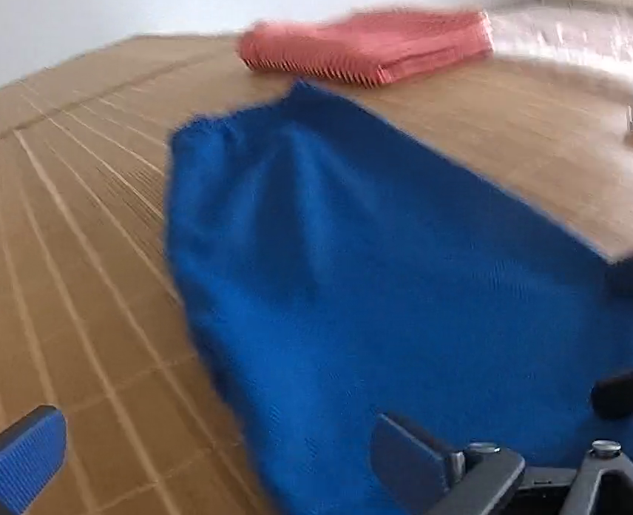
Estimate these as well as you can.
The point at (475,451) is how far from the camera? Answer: About 10.4 cm.
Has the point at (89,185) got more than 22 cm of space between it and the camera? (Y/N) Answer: Y
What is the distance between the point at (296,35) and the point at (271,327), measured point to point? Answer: Looks like 51.4 cm.
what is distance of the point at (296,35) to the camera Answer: 68.0 cm, roughly.
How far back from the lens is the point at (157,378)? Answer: About 26.1 cm.
